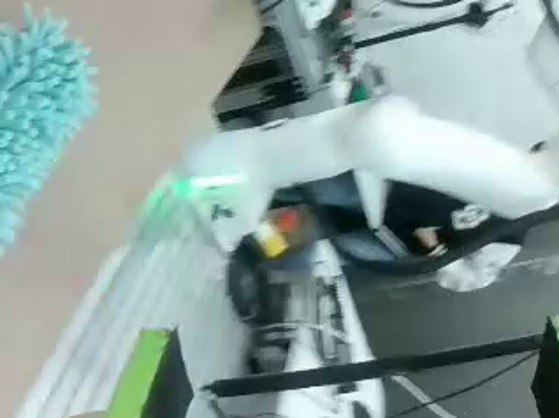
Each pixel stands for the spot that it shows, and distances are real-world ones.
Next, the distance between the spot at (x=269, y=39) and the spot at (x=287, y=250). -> approximately 130.8 centimetres
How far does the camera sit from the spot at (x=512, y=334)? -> approximately 341.1 centimetres
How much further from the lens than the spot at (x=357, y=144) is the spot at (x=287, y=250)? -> approximately 27.0 centimetres
